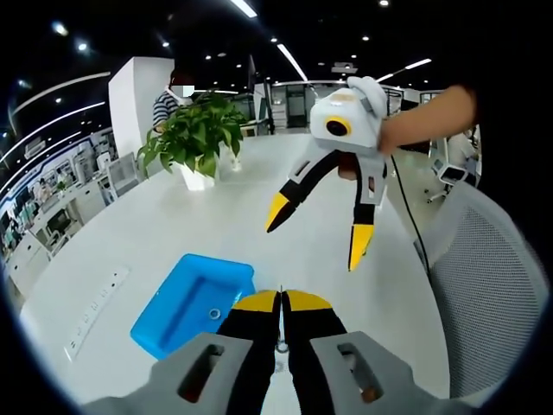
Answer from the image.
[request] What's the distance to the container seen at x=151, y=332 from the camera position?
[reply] It's roughly 15.5 centimeters from the lens.
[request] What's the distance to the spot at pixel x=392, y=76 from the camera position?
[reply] It's roughly 375.0 centimeters from the lens.
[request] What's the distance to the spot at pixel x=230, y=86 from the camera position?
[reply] It's roughly 445.2 centimeters from the lens.
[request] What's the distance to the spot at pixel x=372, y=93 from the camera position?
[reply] It's roughly 13.7 centimeters from the lens.
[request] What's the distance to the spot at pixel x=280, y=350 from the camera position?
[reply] It's roughly 17.0 centimeters from the lens.
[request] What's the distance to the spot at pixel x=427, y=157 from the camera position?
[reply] It's roughly 357.5 centimeters from the lens.
